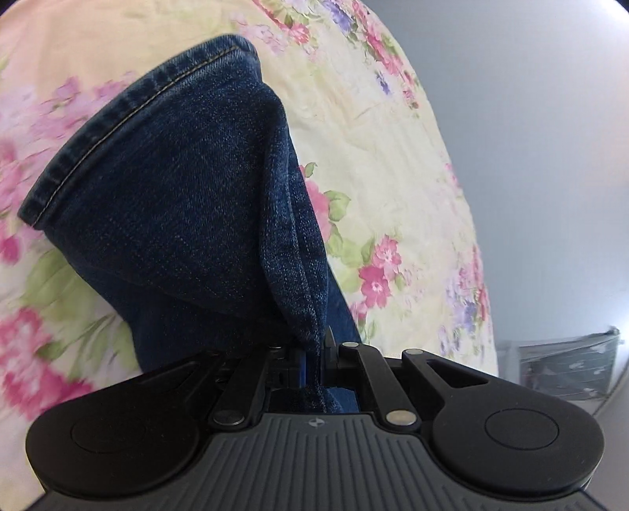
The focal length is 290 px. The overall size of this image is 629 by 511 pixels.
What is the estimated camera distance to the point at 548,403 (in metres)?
0.052

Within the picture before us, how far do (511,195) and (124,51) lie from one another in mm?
2007

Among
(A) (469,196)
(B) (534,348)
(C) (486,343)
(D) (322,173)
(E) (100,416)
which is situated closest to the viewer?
(E) (100,416)

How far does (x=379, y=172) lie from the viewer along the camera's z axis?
0.432 meters

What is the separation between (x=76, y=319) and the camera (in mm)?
135

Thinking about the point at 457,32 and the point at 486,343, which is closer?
the point at 486,343

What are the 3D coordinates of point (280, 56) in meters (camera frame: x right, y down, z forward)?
(-0.043, -0.255, 0.296)

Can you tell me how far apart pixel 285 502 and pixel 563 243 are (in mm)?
2236

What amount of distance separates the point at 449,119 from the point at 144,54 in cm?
181.0

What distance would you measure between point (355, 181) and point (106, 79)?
1.027 ft

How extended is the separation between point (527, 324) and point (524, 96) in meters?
1.720

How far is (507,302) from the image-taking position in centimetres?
192.5

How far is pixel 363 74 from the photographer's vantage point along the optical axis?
0.465 m

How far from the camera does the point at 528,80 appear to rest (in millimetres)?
1123

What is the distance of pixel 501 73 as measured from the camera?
119.4 centimetres

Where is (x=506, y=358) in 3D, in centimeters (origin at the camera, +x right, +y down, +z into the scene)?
(173.6, 87.7, 215.7)

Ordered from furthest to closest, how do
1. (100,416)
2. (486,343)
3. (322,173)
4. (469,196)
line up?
1. (469,196)
2. (486,343)
3. (322,173)
4. (100,416)

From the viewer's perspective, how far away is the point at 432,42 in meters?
1.306

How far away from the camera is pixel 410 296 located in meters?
0.455

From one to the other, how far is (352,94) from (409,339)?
40.3cm

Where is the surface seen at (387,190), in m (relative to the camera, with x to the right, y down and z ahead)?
(0.112, -0.112, 0.441)

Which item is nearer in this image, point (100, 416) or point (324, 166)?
point (100, 416)

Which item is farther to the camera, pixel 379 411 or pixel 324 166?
pixel 324 166
